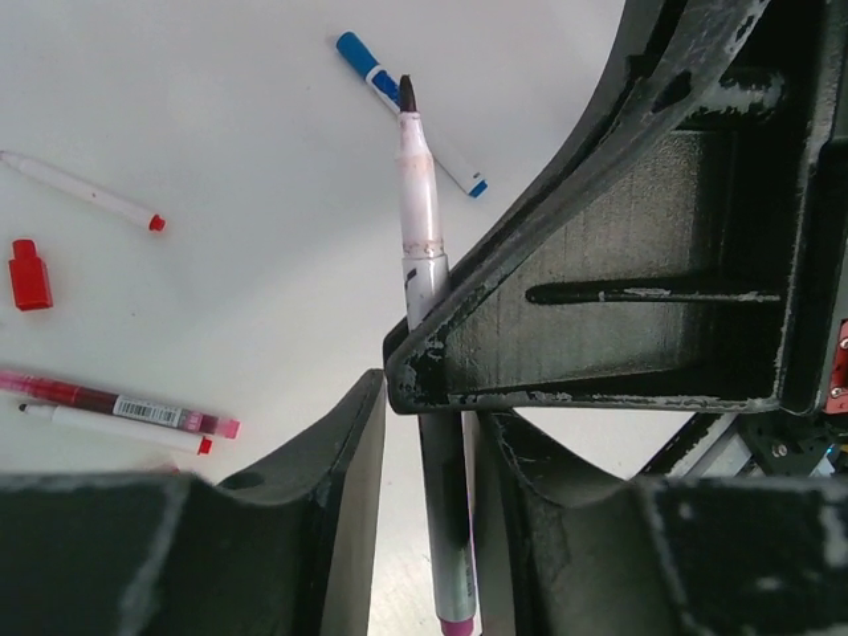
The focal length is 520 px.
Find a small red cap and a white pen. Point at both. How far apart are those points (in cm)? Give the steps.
Small red cap: pixel (28, 270), depth ≈ 24.7 cm
White pen: pixel (425, 259), depth ≈ 10.5 cm
Gap across the image ≈ 19.3 cm
Depth gap = 24.7 − 10.5 = 14.2 cm
Total distance = √(gap across the image² + depth gap²) = √(19.3² + 14.2²) = 24.0 cm
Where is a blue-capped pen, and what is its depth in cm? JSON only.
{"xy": [354, 52], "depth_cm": 35.4}
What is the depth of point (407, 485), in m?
0.296
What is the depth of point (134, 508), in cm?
3.4
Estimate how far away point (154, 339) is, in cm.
26.7
